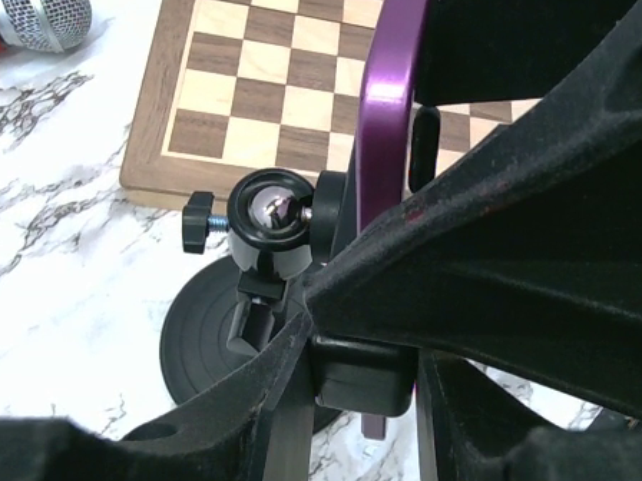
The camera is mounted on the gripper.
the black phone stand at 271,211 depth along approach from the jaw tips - 3 centimetres.
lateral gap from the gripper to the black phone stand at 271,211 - 3 centimetres left.
